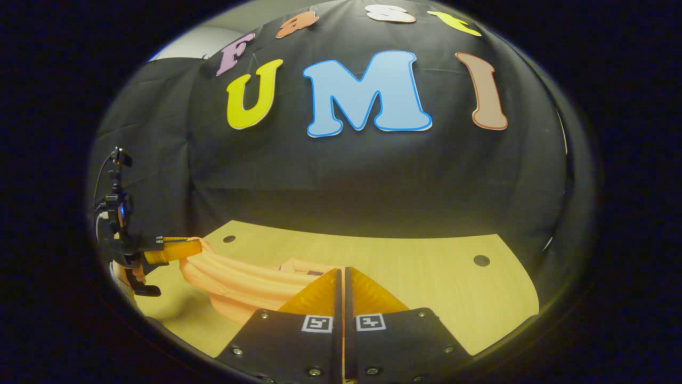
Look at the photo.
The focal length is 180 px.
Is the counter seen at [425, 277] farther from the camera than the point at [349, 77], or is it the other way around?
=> The point at [349, 77].
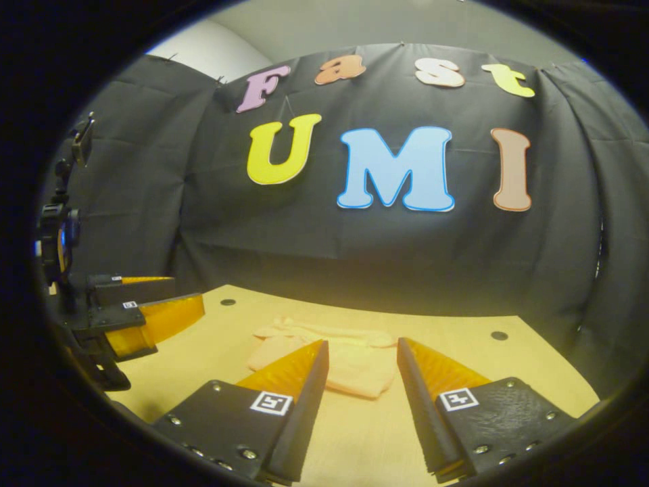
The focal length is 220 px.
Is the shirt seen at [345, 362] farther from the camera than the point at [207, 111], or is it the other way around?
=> The point at [207, 111].
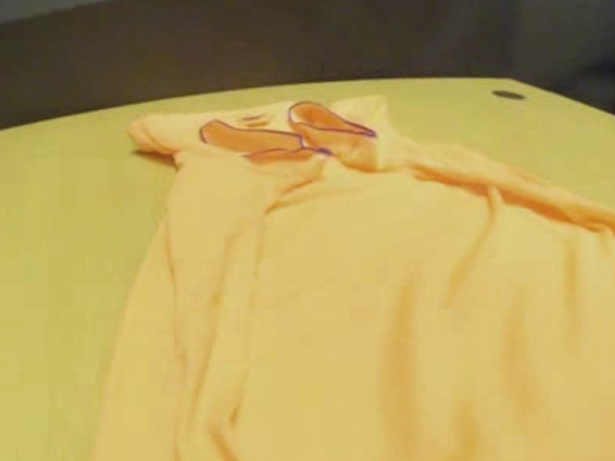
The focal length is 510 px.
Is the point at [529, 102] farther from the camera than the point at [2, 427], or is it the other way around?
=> The point at [529, 102].
